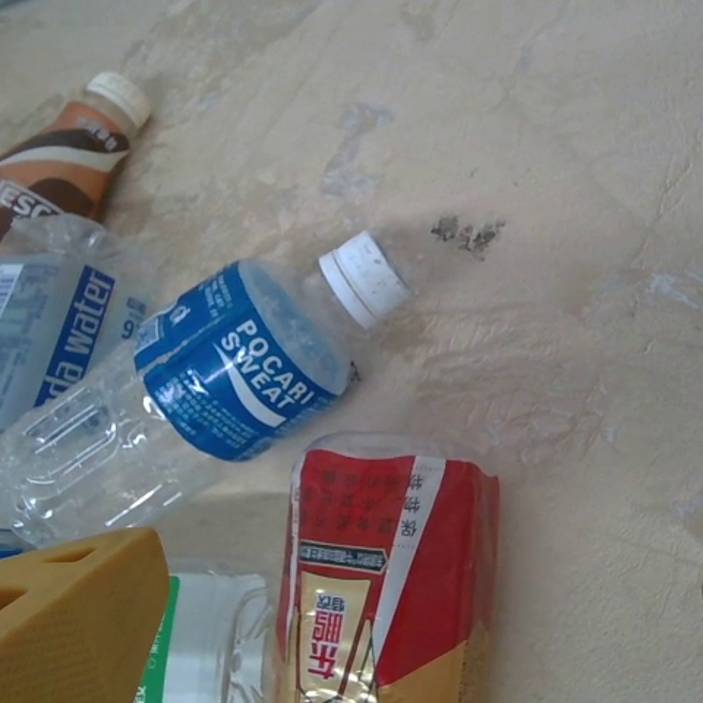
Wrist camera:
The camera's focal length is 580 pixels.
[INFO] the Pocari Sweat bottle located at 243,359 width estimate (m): 0.059
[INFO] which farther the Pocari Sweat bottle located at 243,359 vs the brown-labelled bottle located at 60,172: brown-labelled bottle
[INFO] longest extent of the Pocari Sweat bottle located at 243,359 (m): 0.160
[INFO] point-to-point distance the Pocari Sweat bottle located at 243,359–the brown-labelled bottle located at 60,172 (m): 0.197
